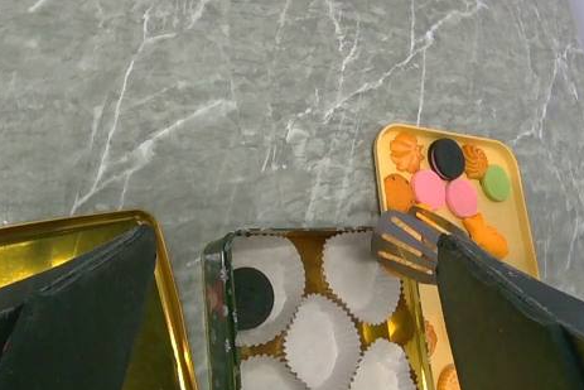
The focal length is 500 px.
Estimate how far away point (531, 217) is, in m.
0.614
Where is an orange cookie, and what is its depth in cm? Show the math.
Position in the image: (406, 152)
Edges: (397, 134), (416, 171)
Size in pixels = √((416 − 397)² + (171 − 134)²) = 42 px
Real size ≈ 4.4 cm
Distance from the camera = focal length × real size / size in pixels = 500 × 4.4 / 42 = 52.4 cm
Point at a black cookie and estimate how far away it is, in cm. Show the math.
Position in the image: (252, 284)
Edges: (252, 268), (256, 326)
Size in pixels = √((256 − 252)² + (326 − 268)²) = 58 px
Real size ≈ 4.3 cm
Distance from the camera = focal length × real size / size in pixels = 500 × 4.3 / 58 = 37.1 cm
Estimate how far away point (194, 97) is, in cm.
41.4
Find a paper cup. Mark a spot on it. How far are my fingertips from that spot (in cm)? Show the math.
Where the fingertips would meet: at (293, 242), depth ≈ 14.9 cm
Paper cup: at (322, 341), depth ≈ 39.4 cm
Forward = object depth − fingertip depth = 39.4 − 14.9 = 24.5 cm
Right of the fingertips ≈ 1.3 cm
Down from the fingertips ≈ 10.8 cm
Straight-line distance = √(forward² + right² + down²) = √(24.5² + 1.3² + 10.8²) = 26.8 cm
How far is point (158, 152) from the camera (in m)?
0.385
